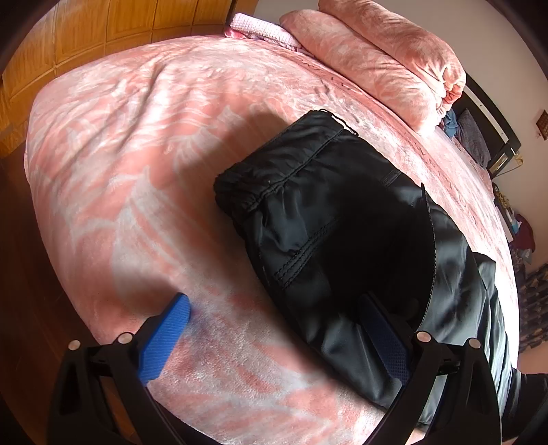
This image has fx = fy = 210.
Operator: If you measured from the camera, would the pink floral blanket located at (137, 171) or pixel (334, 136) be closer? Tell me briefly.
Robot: The closer one is the pink floral blanket located at (137, 171).
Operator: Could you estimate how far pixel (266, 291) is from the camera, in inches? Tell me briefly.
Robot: 5.0 in.
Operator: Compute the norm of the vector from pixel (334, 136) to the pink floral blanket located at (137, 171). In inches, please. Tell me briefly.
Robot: Straight line: 6.6 in.
